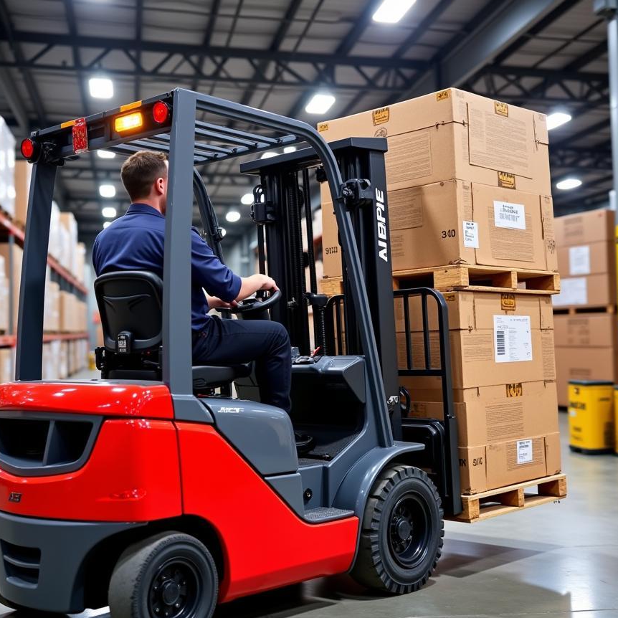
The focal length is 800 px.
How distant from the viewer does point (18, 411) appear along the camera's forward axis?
2803 mm

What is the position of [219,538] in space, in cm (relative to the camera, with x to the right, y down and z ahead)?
(-31, 80, 274)

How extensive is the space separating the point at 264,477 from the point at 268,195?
5.30ft

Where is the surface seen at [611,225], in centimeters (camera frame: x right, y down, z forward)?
(381, -105, 1015)

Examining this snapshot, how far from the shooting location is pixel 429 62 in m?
13.9

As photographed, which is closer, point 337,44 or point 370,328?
point 370,328

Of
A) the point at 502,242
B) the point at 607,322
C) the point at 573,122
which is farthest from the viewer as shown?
the point at 573,122

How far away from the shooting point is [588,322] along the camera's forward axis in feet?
34.2

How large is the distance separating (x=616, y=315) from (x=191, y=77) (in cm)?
787

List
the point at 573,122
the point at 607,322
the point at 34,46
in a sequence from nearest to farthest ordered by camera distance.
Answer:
the point at 607,322 < the point at 34,46 < the point at 573,122

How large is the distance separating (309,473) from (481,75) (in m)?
12.5

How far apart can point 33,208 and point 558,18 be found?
11104mm

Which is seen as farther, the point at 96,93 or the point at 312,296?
the point at 96,93

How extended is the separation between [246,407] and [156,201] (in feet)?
2.85

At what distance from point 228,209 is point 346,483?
86.7 feet

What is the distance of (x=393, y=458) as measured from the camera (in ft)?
11.2

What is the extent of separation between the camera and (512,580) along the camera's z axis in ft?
11.6

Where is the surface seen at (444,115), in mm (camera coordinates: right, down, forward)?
(653, -930, 3867)

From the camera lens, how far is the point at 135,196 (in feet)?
10.0

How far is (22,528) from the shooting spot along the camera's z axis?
2635mm

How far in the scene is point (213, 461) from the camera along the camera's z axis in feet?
8.87

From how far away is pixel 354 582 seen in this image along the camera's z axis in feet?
11.7

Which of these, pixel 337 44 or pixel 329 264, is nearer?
pixel 329 264
